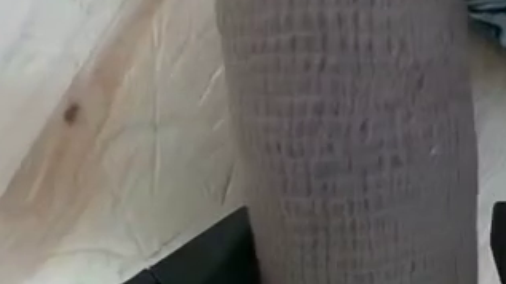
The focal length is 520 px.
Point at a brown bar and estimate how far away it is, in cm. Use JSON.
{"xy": [351, 141], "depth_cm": 8.1}
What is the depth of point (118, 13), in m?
0.102
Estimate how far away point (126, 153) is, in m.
0.111
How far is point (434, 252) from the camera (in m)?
0.088
